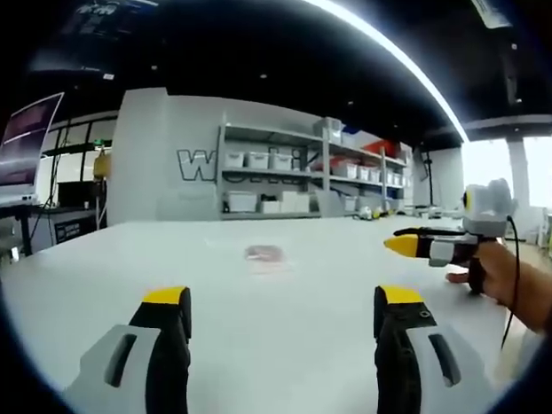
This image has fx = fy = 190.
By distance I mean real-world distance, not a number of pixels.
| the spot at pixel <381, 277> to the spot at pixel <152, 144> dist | 9.7 ft |
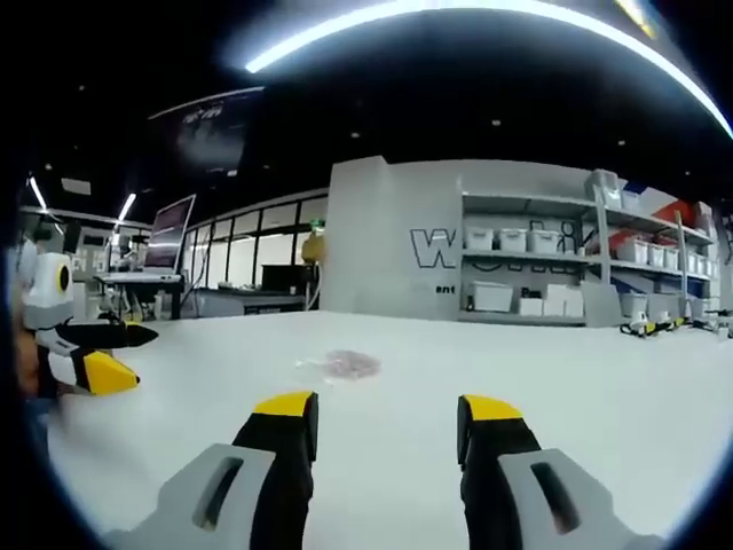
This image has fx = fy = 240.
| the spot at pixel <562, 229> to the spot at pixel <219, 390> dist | 10.9 ft |
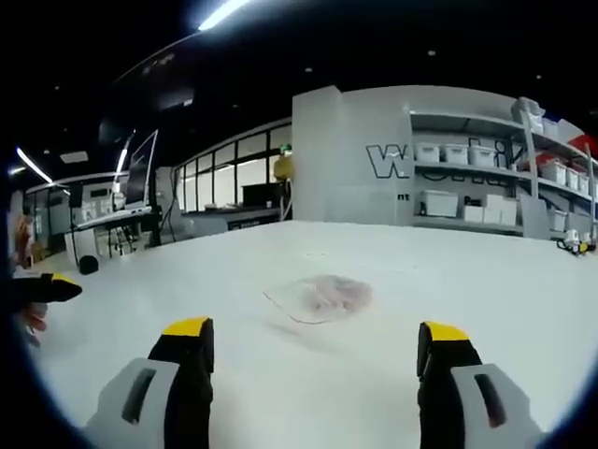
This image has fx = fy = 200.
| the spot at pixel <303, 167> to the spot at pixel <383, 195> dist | 4.0 ft |
